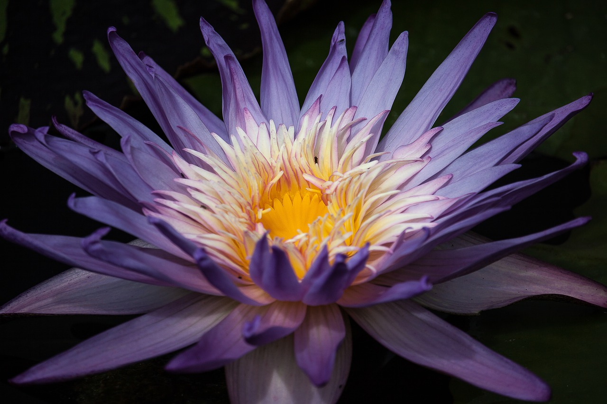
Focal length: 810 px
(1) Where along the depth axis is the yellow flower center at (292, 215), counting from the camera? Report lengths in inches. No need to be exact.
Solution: 8
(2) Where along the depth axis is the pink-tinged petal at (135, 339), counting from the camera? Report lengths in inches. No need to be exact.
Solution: 7
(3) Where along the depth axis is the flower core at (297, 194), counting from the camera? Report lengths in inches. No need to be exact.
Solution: 8
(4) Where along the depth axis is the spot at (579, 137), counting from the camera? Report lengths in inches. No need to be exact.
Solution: 10
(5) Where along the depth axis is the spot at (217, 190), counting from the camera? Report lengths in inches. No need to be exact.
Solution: 7
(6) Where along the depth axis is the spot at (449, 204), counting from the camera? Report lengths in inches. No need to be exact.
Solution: 7
